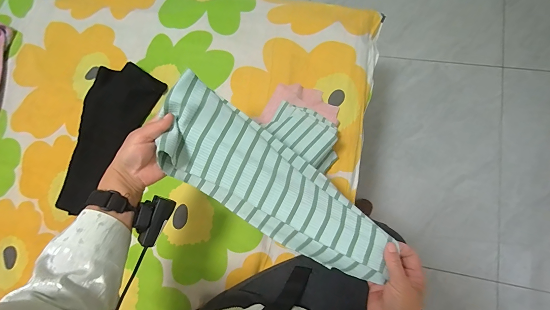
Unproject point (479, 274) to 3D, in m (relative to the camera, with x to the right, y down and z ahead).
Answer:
(0.724, 0.424, 1.017)

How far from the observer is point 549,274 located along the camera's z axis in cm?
102.6

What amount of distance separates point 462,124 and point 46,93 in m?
1.398

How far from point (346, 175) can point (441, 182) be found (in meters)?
0.674

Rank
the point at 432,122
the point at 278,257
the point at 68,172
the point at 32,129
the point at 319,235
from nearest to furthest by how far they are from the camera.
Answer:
the point at 319,235 < the point at 278,257 < the point at 68,172 < the point at 32,129 < the point at 432,122

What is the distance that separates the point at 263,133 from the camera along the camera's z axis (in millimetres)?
477

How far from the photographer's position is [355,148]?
0.631 m

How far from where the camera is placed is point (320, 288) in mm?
483

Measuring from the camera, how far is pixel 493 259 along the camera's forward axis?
40.39 inches

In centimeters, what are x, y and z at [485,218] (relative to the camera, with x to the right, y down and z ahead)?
(77.4, 23.2, 105.5)

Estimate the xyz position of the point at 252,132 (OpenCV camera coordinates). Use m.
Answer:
(-0.036, -0.036, 0.462)

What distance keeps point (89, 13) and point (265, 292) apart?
0.843m

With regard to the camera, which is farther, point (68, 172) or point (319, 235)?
point (68, 172)

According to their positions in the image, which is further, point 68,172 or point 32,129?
point 32,129

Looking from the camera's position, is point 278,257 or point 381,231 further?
point 278,257

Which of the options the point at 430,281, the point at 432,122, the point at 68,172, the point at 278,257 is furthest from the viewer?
the point at 432,122

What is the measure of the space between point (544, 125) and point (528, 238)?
46.6 cm

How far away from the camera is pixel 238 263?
581 mm

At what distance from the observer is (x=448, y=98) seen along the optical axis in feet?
3.883

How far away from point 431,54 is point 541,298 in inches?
40.17

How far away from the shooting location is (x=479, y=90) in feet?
3.851

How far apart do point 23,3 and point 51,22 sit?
0.466 feet

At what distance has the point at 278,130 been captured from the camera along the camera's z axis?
0.561 metres
